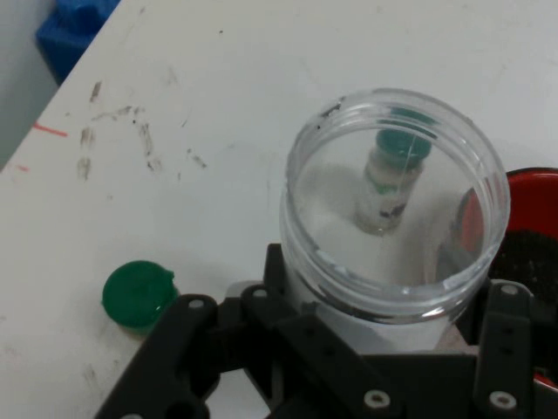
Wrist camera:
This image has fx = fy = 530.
viewer distance to the round green lid near (138, 294): 27.4 cm
the spot at (237, 223) depth from viewpoint: 40.9 cm
far object the spot at (149, 396) vs the spot at (268, 116): the spot at (268, 116)
the spot at (91, 60) distance from viewpoint: 49.0 cm
the spot at (487, 60) vs the spot at (60, 344) closest: the spot at (60, 344)
the spot at (376, 63) depth from viewpoint: 49.0 cm
